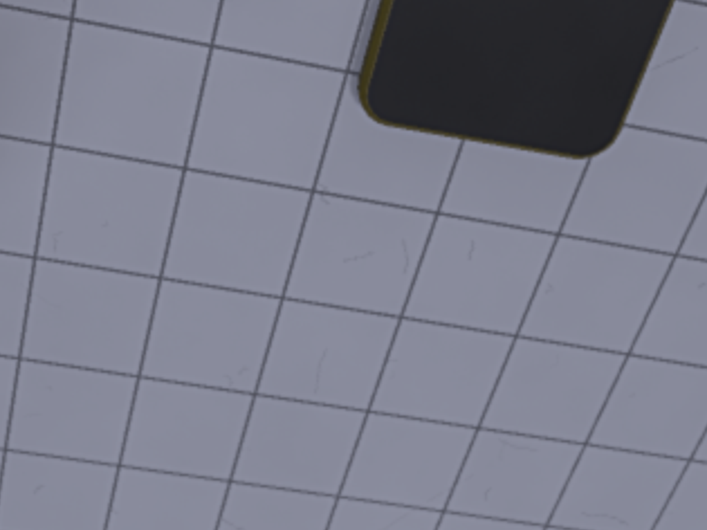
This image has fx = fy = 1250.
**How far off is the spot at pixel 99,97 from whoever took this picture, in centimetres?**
34.6

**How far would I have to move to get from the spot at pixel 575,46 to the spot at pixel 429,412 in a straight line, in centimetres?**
13.5

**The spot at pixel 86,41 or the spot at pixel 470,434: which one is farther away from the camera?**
spot at pixel 470,434

